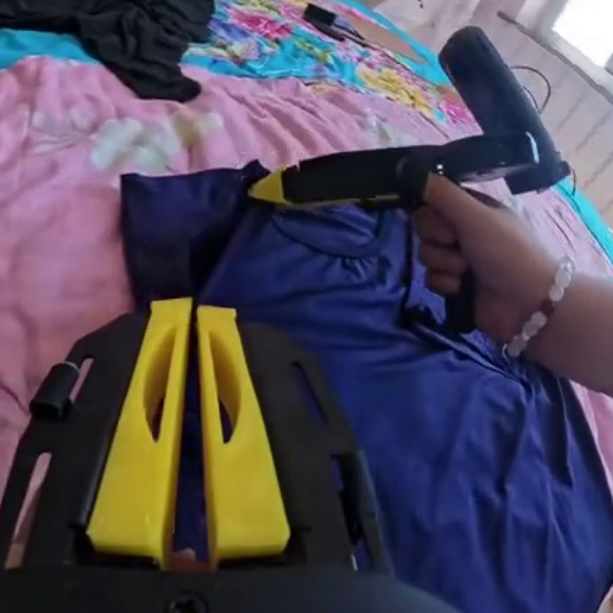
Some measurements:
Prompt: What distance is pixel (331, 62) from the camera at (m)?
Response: about 0.774 m

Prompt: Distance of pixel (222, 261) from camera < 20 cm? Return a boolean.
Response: false

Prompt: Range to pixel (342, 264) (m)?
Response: about 0.396 m

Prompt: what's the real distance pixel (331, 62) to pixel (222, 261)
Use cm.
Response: about 68.1 cm

